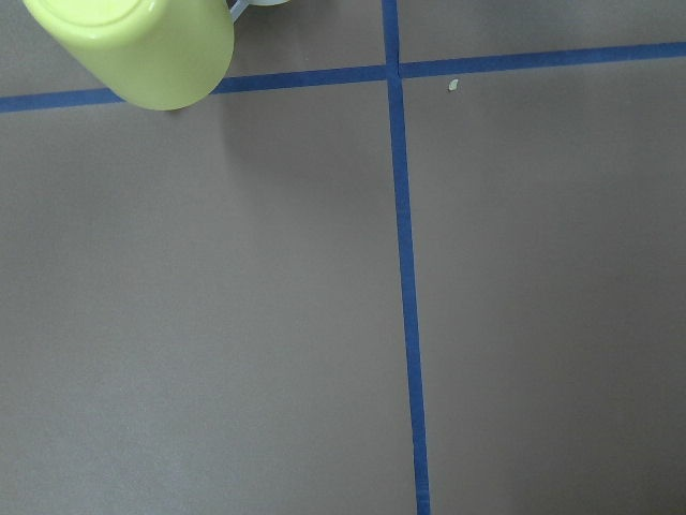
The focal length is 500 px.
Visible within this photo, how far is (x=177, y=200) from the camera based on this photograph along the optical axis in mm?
343

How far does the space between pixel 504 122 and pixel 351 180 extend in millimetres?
111

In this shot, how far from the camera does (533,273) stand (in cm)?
35.2

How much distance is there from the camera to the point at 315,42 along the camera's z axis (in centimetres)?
33.2

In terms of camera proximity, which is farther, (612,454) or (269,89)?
(612,454)

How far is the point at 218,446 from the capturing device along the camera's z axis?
0.36m

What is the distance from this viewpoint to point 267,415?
0.36 m

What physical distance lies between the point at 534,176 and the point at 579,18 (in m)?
0.11

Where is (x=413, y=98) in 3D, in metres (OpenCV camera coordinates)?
(0.047, -0.110, 0.337)

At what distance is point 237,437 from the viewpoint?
0.36 metres

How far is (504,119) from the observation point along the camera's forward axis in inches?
13.35

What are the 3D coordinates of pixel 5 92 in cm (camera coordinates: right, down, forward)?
(-22.6, -11.2, 33.2)

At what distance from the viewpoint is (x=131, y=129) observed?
33.7 cm

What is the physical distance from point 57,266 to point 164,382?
110 mm

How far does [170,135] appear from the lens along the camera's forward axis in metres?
0.34

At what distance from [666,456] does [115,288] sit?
0.42 meters

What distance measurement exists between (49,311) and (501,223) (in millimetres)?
323

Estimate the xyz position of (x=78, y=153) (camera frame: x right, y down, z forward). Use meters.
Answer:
(-0.180, -0.072, 0.338)

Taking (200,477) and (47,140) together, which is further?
(200,477)

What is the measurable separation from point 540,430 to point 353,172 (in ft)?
0.76

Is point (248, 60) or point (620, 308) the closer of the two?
point (248, 60)
